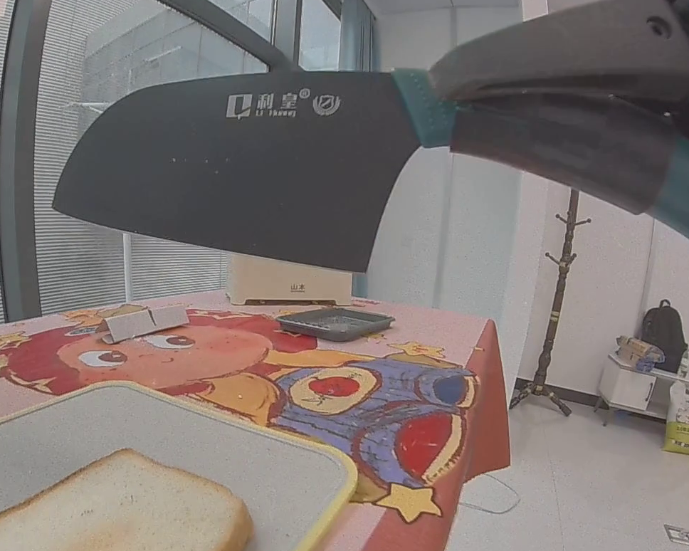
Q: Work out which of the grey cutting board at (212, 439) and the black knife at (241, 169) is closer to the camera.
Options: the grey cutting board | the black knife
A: the black knife
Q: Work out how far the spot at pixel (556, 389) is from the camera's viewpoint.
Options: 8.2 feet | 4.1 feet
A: 8.2 feet
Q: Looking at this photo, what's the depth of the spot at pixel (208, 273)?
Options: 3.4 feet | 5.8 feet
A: 5.8 feet
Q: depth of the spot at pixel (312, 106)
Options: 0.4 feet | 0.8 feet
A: 0.4 feet
